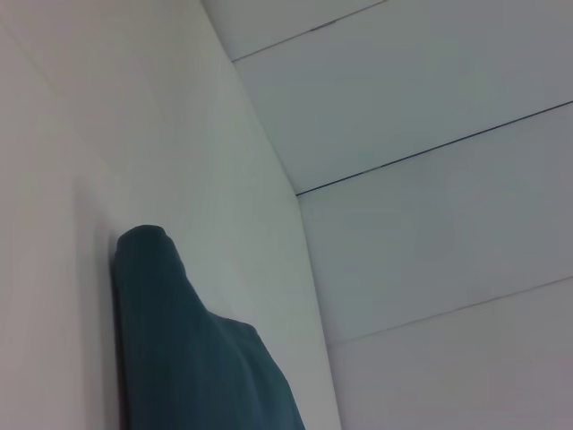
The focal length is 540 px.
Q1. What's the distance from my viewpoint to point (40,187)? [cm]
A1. 28.7 cm

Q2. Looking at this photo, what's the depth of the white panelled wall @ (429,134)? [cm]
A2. 113.5 cm

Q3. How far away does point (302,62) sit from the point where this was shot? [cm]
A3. 98.4 cm

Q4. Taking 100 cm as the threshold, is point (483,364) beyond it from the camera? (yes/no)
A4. No

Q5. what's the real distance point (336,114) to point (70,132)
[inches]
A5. 31.2 in

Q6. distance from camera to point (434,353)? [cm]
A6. 91.2 cm

